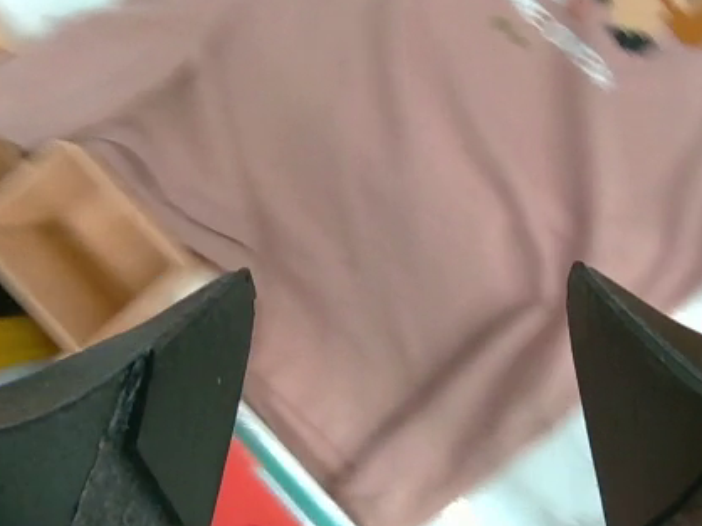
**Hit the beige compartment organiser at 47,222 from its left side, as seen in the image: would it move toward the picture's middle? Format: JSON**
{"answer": "yes"}

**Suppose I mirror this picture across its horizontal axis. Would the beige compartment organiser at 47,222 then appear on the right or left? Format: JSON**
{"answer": "left"}

